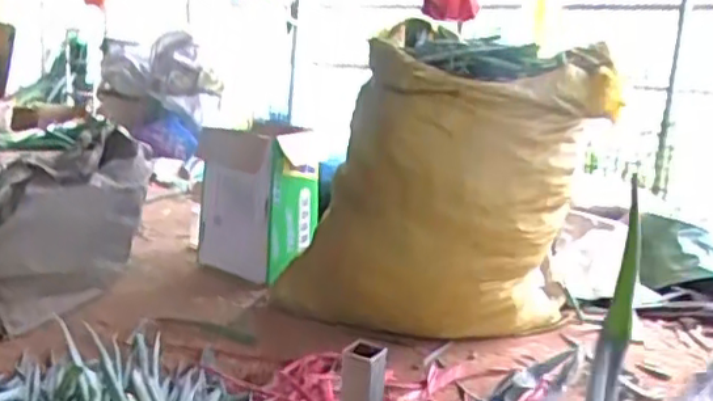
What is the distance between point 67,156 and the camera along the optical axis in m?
2.29

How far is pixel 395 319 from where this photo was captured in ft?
5.71

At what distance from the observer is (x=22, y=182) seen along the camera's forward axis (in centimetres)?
212.3

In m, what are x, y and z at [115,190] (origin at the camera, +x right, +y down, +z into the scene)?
(-0.716, -0.029, 2.255)

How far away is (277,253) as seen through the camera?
240.4 centimetres

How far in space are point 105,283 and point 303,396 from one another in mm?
1068

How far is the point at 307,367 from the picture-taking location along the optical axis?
63.80 inches

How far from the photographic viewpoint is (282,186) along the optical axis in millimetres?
2258

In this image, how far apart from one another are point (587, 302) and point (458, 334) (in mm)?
461

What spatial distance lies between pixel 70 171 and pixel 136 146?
0.740ft

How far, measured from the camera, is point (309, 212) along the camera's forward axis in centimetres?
229.3

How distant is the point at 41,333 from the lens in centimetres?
178.8

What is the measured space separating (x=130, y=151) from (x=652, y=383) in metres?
1.62

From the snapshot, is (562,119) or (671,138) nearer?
(562,119)

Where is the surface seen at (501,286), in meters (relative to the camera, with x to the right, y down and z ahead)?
(0.337, 0.200, 1.761)

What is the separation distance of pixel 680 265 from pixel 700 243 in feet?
0.29

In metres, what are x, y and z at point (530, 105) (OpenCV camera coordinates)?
(0.363, -0.198, 1.582)

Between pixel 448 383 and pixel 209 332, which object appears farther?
pixel 209 332

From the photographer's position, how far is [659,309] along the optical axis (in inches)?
74.73

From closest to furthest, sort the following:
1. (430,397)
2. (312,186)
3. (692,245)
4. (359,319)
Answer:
(430,397)
(359,319)
(692,245)
(312,186)

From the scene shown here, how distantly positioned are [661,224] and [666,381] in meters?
0.56

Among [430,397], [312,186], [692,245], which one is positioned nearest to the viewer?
[430,397]

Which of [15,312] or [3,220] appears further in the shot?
[3,220]
